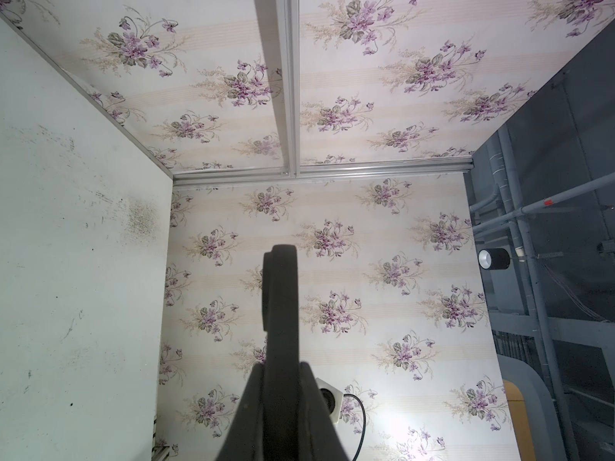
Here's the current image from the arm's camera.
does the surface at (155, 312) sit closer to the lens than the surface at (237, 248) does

yes

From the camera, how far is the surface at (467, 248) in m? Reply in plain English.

Its depth is about 0.857 metres.

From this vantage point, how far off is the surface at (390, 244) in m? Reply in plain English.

Looks like 0.847 metres.

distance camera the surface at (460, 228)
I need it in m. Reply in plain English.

The depth is 0.868 metres.

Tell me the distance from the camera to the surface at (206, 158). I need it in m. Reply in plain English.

Roughly 0.759 metres.

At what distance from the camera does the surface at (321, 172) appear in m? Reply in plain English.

Somewhere near 0.855 metres.

